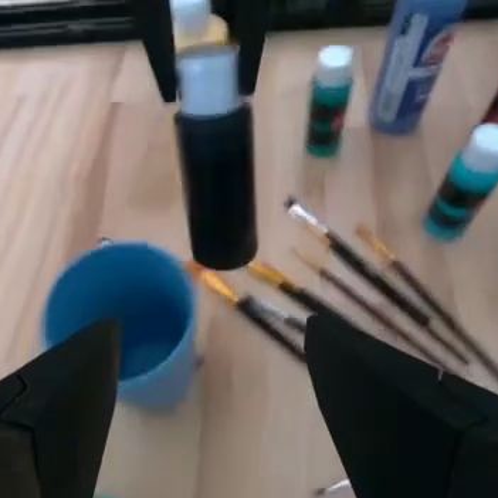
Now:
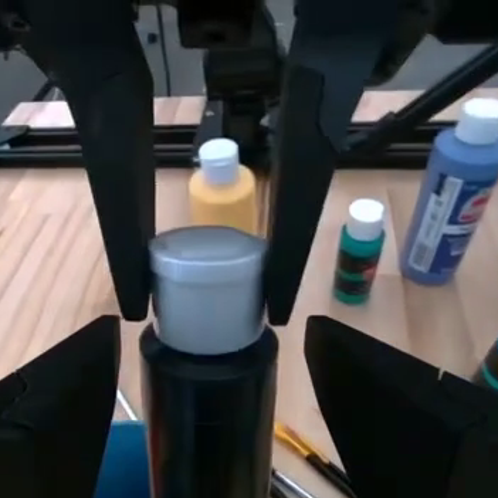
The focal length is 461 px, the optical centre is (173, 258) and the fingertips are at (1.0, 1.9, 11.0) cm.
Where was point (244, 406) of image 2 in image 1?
[236, 140]
